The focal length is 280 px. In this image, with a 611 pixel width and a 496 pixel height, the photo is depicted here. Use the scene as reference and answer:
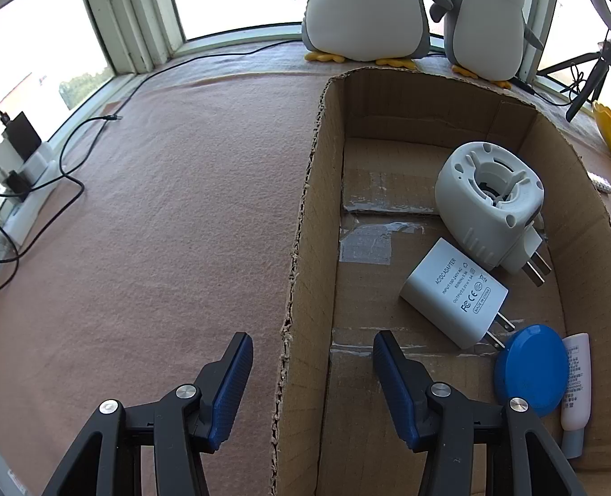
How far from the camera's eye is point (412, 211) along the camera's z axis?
16.2 cm

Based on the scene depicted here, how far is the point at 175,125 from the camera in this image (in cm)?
25.7

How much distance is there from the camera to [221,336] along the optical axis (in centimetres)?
13.8

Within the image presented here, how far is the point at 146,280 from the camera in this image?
0.527ft

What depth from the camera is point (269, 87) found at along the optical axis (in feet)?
0.912

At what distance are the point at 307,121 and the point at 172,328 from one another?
19.7 cm

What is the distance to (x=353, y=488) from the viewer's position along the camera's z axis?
0.289 ft

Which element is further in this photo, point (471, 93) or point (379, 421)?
point (471, 93)

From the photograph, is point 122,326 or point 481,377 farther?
point 122,326

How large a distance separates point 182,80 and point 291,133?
263mm

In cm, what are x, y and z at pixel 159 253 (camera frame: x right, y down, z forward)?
(-9.9, 0.3, 17.1)

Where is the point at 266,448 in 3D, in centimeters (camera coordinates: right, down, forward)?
(-1.9, 9.5, 10.6)

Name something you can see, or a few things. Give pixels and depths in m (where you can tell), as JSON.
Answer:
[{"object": "white charger", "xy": [453, 293], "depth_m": 0.112}, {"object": "white tube", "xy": [577, 385]}, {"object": "blue round lid", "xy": [532, 369], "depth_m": 0.089}]

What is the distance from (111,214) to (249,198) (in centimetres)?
13.3

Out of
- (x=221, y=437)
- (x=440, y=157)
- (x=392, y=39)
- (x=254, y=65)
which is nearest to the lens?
(x=221, y=437)

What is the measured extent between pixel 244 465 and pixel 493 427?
11.1 cm

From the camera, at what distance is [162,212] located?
19.0cm

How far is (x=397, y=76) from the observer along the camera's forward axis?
6.23 inches
